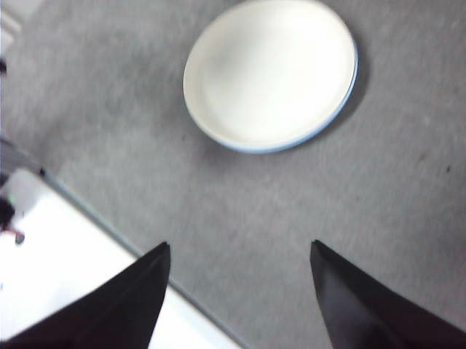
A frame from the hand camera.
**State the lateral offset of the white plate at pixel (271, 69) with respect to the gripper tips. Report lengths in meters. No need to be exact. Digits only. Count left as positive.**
-0.04

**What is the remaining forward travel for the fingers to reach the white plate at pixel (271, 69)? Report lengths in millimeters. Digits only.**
329

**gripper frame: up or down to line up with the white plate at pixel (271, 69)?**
up

